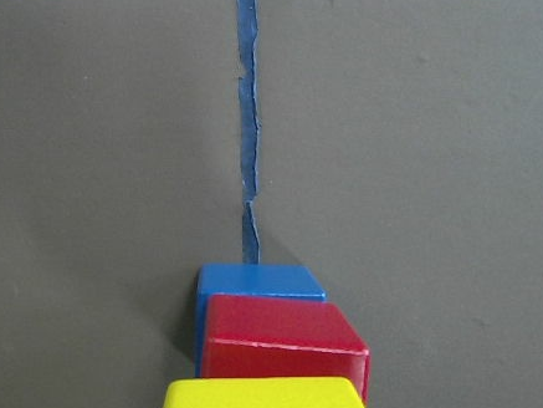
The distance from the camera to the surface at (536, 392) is 29.2 cm.
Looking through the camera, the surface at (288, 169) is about 27.0 cm away.
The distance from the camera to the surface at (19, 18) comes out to 25.0 cm.
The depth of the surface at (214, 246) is 27.0 cm.
